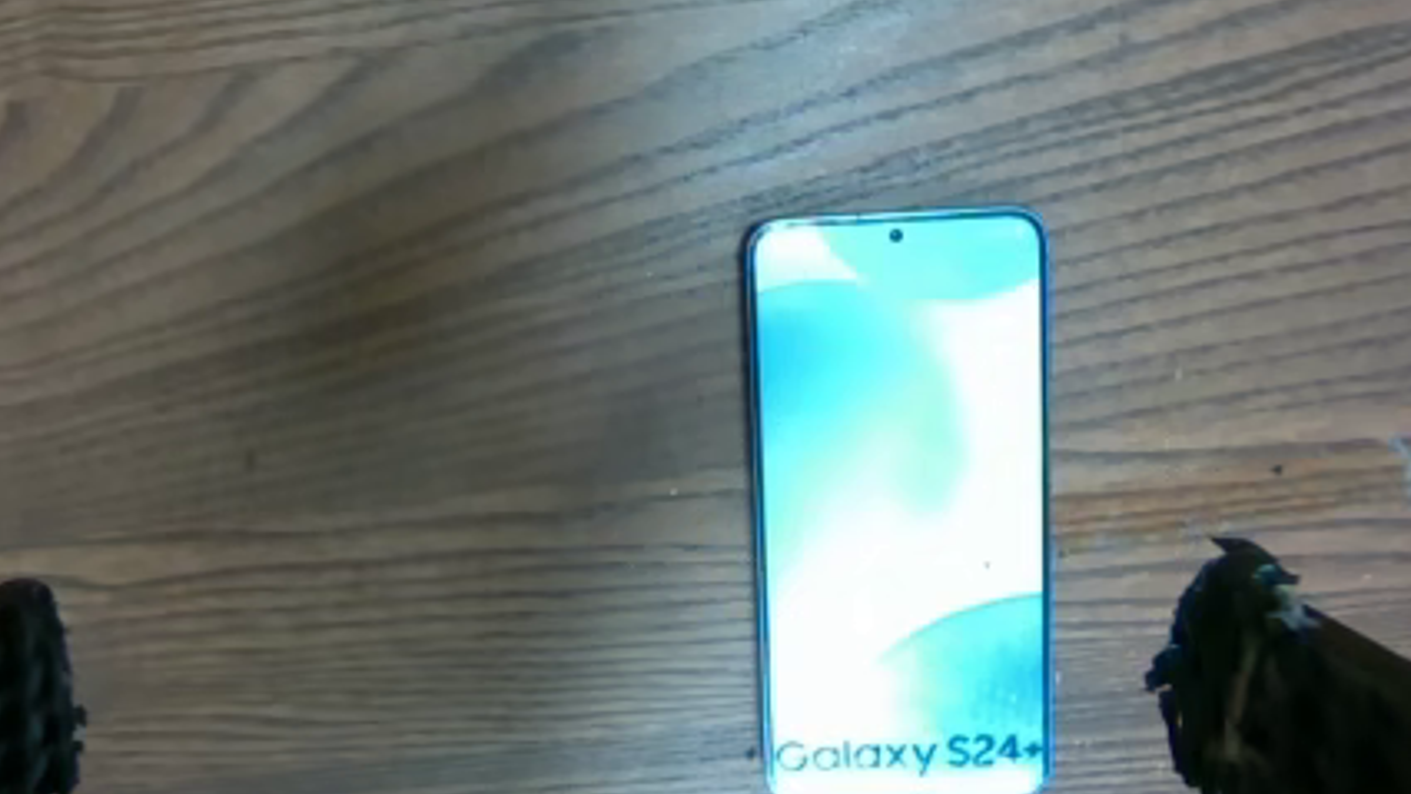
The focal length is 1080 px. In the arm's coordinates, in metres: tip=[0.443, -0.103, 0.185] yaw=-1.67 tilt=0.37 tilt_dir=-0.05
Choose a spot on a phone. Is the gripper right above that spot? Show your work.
Phone: at (898, 297)
Spot straight below the gripper: (604, 331)
Offset right in the picture ≈ 0.074 m
Offset up in the picture ≈ 0.010 m
Picture right, in the arm's axes = (cos(yaw), sin(yaw)) = (cos(-1.67), sin(-1.67)) = (-0.099, -0.995)
Picture up, in the arm's axes = (-sin(yaw), cos(yaw)) = (0.995, -0.099)
Move = offset right × picture right + offset up × picture up = 0.074 × (-0.099, -0.995) + 0.010 × (0.995, -0.099) = (0.003, -0.075) m
New position = tip + move = (0.443, -0.103) + (0.003, -0.075) = (0.446, -0.178) m
Distance to move = √(0.003² + (-0.075)²) = 0.075 m
Lined up (within 0.02 m)? 0.075 ≥ 0.02, so no
